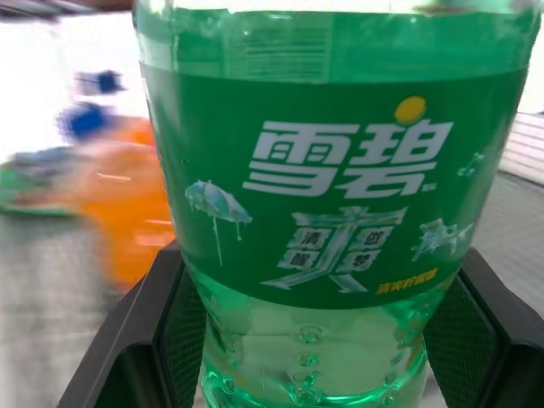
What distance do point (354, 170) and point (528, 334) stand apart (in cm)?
4.2

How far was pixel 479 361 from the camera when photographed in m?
0.063

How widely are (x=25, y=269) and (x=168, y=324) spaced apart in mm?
317

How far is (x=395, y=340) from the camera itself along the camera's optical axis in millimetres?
68

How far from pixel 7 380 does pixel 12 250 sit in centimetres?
15.4

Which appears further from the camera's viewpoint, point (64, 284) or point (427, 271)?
point (64, 284)

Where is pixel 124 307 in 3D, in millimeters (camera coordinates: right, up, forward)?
(-28, -19, 66)

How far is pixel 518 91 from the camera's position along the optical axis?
5.4cm

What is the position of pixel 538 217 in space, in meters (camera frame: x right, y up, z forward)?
(0.298, -0.015, 0.388)

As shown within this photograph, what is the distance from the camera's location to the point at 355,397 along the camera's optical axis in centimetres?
7.3

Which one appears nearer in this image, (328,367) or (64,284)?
(328,367)

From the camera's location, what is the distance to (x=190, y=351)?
0.233 ft

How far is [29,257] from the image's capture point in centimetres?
32.0

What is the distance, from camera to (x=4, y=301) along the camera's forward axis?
0.274m

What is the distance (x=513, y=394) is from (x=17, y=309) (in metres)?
0.317

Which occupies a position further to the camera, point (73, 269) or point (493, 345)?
point (73, 269)

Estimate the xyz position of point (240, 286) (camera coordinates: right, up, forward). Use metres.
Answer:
(-0.005, -0.014, 0.060)

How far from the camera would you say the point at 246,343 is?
0.068 m

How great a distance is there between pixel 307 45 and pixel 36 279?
0.334 metres

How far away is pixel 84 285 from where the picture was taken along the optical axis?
288 mm
